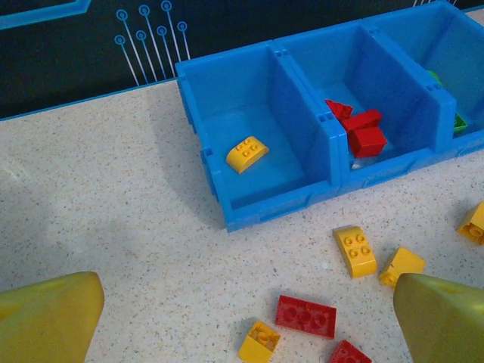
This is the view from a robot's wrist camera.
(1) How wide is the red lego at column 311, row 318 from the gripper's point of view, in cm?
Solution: 3.2 centimeters
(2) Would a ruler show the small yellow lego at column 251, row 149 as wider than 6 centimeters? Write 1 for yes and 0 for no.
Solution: 0
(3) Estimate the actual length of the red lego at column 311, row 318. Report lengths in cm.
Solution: 6.4 centimeters
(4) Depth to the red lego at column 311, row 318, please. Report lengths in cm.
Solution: 32.1 centimeters
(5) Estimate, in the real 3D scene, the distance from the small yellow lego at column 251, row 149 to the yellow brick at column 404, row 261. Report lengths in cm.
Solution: 24.9 centimeters
